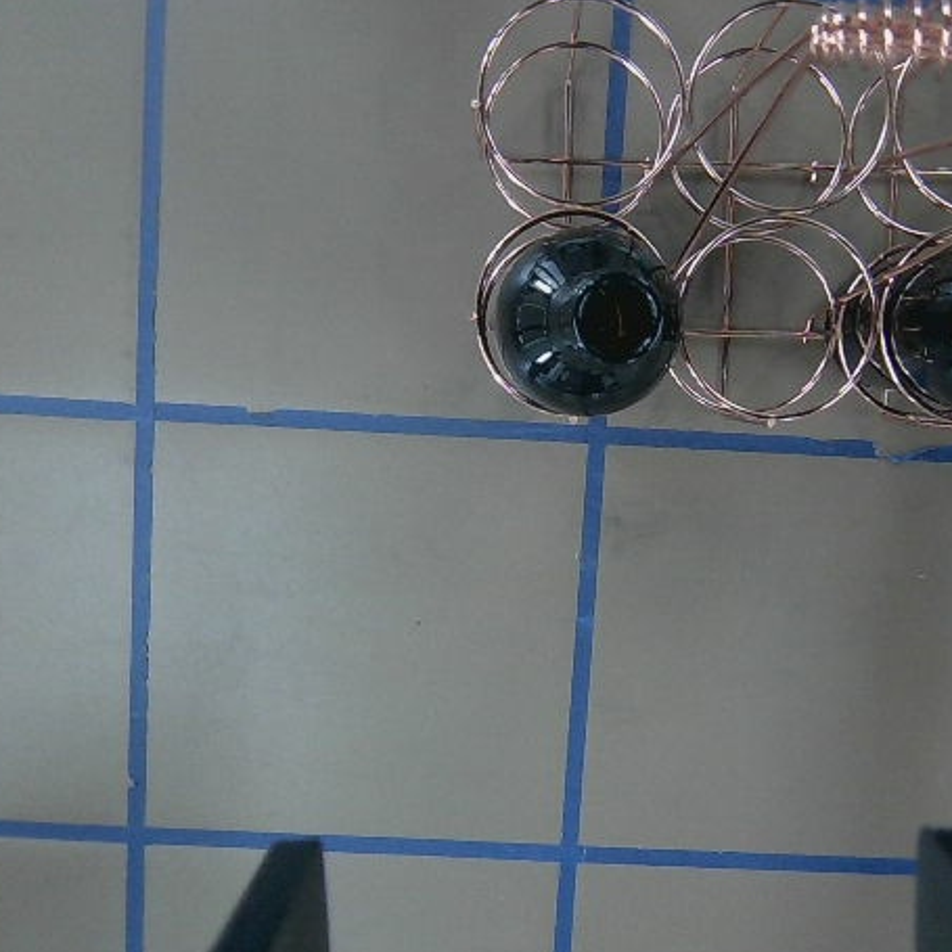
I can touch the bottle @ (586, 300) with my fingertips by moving 0 mm left, 103 mm up and 117 mm forward.
